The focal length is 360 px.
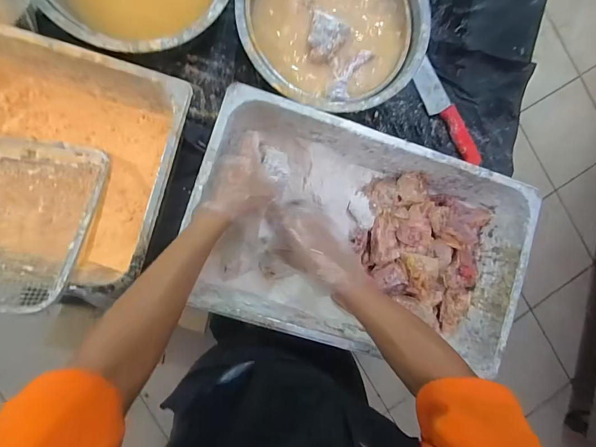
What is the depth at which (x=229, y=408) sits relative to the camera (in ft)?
1.233

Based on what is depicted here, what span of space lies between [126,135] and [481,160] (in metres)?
0.685

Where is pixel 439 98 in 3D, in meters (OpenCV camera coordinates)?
(0.283, -0.248, 0.698)

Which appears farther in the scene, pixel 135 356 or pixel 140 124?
pixel 140 124

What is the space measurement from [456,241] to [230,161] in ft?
1.346

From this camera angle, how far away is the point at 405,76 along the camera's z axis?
593 millimetres

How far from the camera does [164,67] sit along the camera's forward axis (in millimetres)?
641

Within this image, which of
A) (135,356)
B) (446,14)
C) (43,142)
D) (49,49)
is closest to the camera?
(135,356)

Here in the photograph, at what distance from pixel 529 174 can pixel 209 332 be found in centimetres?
147.8

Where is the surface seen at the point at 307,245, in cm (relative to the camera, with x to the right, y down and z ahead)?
(1.4, 3.0, 49.1)

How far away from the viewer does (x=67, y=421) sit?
28.4 cm

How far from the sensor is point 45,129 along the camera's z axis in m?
0.617

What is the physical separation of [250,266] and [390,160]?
313 millimetres

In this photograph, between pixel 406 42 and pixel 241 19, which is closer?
pixel 241 19

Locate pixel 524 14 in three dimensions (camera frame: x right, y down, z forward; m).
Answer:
(0.485, -0.446, 0.740)

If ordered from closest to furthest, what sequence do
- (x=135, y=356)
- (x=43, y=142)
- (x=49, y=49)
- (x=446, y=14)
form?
1. (x=135, y=356)
2. (x=49, y=49)
3. (x=43, y=142)
4. (x=446, y=14)

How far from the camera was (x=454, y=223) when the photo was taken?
0.643 metres

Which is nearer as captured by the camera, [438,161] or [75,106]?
[438,161]

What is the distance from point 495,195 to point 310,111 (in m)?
0.363

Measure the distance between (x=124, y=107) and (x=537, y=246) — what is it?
6.273 feet

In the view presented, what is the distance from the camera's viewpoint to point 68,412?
0.289m

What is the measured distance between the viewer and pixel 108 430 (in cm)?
30.0

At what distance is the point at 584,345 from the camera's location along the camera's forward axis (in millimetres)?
1569
